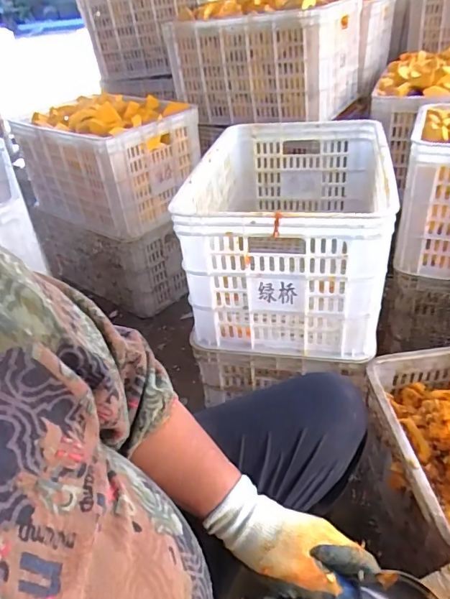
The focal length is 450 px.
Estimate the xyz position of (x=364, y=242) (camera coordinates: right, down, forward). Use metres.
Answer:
(0.210, -0.086, 0.676)

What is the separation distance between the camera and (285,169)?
1118mm

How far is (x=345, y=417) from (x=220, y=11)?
3.666 ft

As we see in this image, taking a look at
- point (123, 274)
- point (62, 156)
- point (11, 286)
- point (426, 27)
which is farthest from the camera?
point (426, 27)

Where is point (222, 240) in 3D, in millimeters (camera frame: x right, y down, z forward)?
(-4, -96, 728)

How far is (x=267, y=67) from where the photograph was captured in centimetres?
119.8

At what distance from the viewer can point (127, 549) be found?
23.3 centimetres

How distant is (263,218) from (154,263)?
2.410 ft

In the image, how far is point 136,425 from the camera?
1.276ft

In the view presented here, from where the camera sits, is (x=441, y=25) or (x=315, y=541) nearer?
(x=315, y=541)

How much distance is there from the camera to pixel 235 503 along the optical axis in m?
0.40

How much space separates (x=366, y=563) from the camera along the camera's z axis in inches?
15.28

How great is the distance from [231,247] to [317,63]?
2.069 ft

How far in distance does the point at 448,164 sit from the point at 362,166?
263mm

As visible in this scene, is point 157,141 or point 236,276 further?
point 157,141

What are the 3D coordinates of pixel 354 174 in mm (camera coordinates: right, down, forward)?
(315, -303, 1095)

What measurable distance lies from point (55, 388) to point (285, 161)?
3.249ft

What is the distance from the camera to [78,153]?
115.6 cm

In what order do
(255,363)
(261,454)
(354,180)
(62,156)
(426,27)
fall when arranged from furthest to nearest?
1. (426,27)
2. (62,156)
3. (354,180)
4. (255,363)
5. (261,454)

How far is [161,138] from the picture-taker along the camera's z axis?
1189mm

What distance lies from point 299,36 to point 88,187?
0.66 metres

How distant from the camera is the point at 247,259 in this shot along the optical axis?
2.452 feet

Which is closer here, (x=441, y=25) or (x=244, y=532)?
(x=244, y=532)
